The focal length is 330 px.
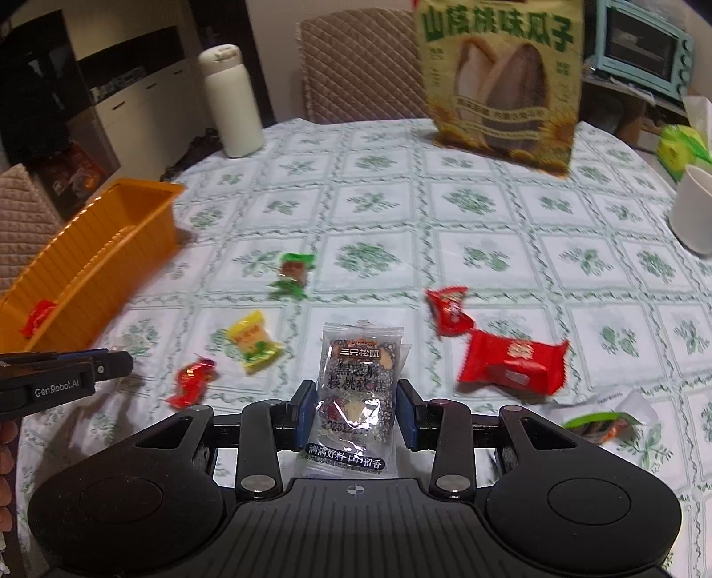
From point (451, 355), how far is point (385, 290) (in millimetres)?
73

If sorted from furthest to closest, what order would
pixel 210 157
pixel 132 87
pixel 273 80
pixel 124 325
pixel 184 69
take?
pixel 184 69
pixel 132 87
pixel 273 80
pixel 210 157
pixel 124 325

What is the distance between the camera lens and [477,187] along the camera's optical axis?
0.328 meters

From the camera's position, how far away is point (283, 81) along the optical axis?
108.3cm

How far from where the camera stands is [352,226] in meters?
0.309

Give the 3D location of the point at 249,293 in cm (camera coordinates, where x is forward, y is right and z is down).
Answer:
(27.0, -8.9, -1.2)

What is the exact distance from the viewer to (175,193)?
0.936 feet

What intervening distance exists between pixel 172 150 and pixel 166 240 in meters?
2.474

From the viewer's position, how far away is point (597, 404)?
0.558 ft

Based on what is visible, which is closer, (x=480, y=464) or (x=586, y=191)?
(x=480, y=464)

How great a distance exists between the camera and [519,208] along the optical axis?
30.0cm

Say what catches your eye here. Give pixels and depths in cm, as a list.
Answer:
- bigger red packet (514, 363): 17.3 cm
- torn green wrapper (599, 425): 14.1 cm
- red twisted candy (448, 309): 21.5 cm
- dark walnut-cake packet (360, 391): 13.5 cm

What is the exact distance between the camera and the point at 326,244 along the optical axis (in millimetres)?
297

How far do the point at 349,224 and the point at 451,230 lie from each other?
0.096m

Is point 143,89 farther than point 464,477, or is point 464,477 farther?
point 143,89

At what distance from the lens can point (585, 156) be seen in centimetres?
36.9

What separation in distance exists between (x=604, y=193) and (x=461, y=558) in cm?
43.9

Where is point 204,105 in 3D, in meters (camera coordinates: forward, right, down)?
(2.369, -1.364, -1.830)
